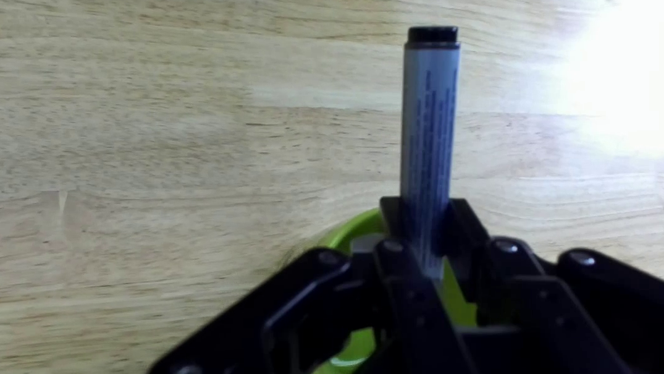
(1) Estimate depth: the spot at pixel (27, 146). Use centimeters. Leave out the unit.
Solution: 24.3
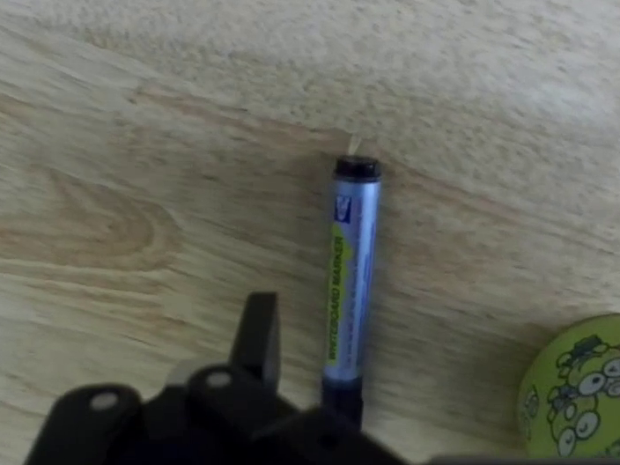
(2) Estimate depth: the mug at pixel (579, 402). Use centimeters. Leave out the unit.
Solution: 23.1
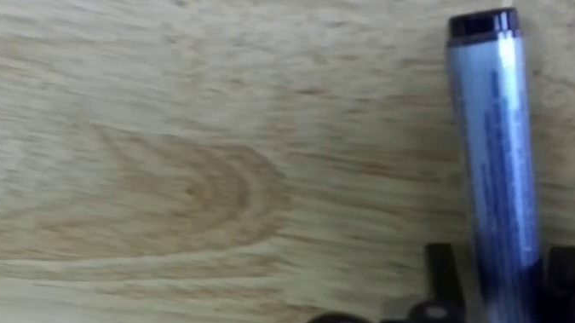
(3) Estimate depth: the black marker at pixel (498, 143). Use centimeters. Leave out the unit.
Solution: 14.2
